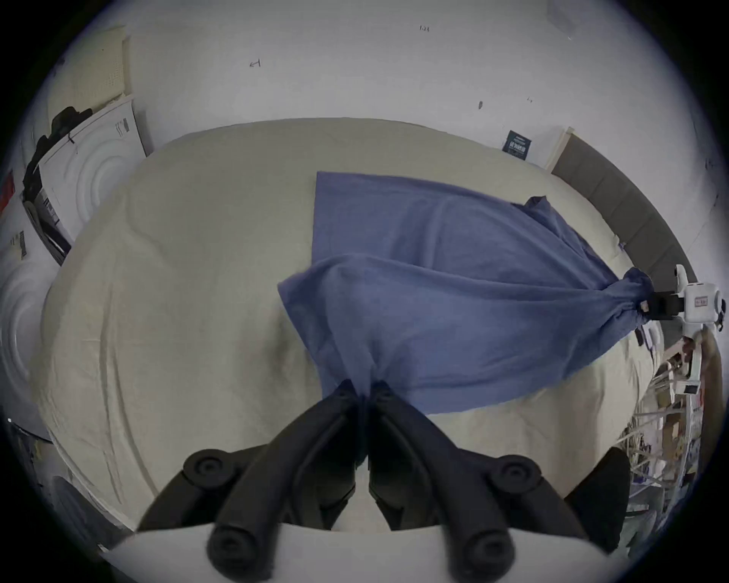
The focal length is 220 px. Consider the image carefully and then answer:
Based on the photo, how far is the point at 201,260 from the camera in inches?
8.31

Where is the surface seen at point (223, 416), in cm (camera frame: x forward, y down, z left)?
(13.7, 10.5, 12.0)

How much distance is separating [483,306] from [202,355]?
0.959 feet

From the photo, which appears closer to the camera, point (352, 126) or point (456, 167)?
point (456, 167)

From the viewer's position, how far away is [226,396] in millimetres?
147

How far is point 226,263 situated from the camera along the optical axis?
0.214 metres

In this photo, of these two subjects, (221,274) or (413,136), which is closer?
(221,274)

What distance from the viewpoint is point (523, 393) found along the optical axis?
0.174 m

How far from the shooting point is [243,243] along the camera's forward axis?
232 millimetres

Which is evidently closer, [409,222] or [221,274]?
[221,274]

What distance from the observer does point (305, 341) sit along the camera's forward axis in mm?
182

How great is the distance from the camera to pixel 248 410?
5.72 inches

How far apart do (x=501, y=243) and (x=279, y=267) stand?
0.991ft

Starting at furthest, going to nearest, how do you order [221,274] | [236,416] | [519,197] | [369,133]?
1. [369,133]
2. [519,197]
3. [221,274]
4. [236,416]

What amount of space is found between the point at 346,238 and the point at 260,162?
297 millimetres

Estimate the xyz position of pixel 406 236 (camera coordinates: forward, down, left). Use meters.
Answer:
(0.256, -0.069, -0.052)

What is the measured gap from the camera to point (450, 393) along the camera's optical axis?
17.1 cm

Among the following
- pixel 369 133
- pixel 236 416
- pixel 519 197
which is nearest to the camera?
pixel 236 416

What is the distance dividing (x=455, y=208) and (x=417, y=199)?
6.2cm

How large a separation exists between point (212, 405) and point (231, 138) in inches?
28.77

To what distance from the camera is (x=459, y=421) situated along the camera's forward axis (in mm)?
163

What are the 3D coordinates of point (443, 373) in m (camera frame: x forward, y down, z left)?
(0.176, 0.072, -0.070)

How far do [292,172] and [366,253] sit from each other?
23.8 centimetres
